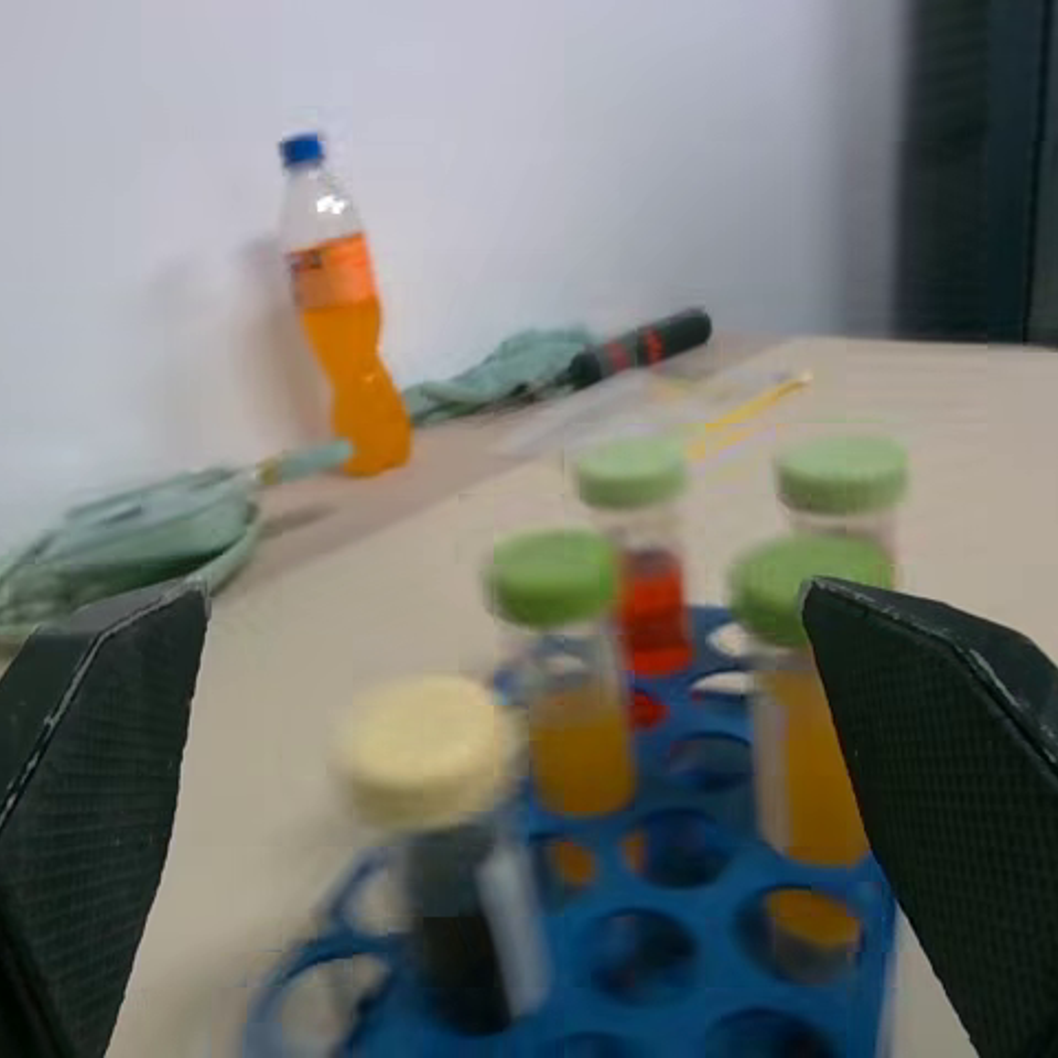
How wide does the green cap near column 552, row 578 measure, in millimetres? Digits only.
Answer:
33
